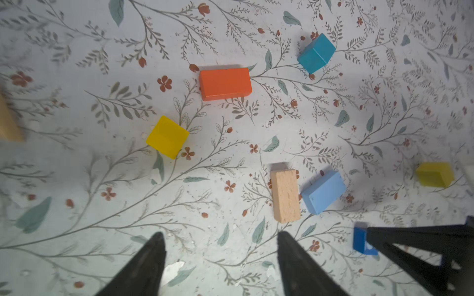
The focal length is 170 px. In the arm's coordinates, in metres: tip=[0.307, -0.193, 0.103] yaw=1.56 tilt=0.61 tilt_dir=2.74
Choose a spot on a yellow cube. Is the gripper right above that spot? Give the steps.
Yellow cube: at (167, 137)
Where the gripper would land: (199, 202)
Error right in the image: about -0.035 m
Error up in the image: about 0.065 m
Image right, in the arm's axes = (cos(yaw), sin(yaw)) = (cos(1.56), sin(1.56)) = (0.011, 1.000)
Image up, in the arm's axes = (-sin(yaw), cos(yaw)) = (-1.000, 0.011)
Move = error right * image right + error up * image up = -0.035 * (0.011, 1.000) + 0.065 * (-1.000, 0.011) = (-0.065, -0.034) m
Goal = tip + move = (0.307, -0.193) + (-0.065, -0.034) = (0.242, -0.227) m
Length of the move = sqrt((-0.065)^2 + (-0.034)^2) = 0.073 m
Lined up (within 0.02 m)? 0.073 >= 0.02, so no
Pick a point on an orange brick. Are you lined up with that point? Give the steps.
Orange brick: at (225, 83)
Where the gripper would land: (199, 202)
Error right in the image: about 0.027 m
Error up in the image: about 0.129 m
Image right, in the arm's axes = (cos(yaw), sin(yaw)) = (cos(1.56), sin(1.56)) = (0.011, 1.000)
Image up, in the arm's axes = (-sin(yaw), cos(yaw)) = (-1.000, 0.011)
Move = error right * image right + error up * image up = 0.027 * (0.011, 1.000) + 0.129 * (-1.000, 0.011) = (-0.129, 0.028) m
Goal = tip + move = (0.307, -0.193) + (-0.129, 0.028) = (0.178, -0.165) m
Length of the move = sqrt((-0.129)^2 + 0.028^2) = 0.132 m
Lined up (within 0.02 m)? 0.132 >= 0.02, so no
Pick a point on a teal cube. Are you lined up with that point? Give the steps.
Teal cube: at (316, 53)
Where the gripper would land: (199, 202)
Error right in the image: about 0.149 m
Error up in the image: about 0.177 m
Image right, in the arm's axes = (cos(yaw), sin(yaw)) = (cos(1.56), sin(1.56)) = (0.011, 1.000)
Image up, in the arm's axes = (-sin(yaw), cos(yaw)) = (-1.000, 0.011)
Move = error right * image right + error up * image up = 0.149 * (0.011, 1.000) + 0.177 * (-1.000, 0.011) = (-0.175, 0.151) m
Goal = tip + move = (0.307, -0.193) + (-0.175, 0.151) = (0.132, -0.042) m
Length of the move = sqrt((-0.175)^2 + 0.151^2) = 0.231 m
Lined up (within 0.02 m)? 0.231 >= 0.02, so no
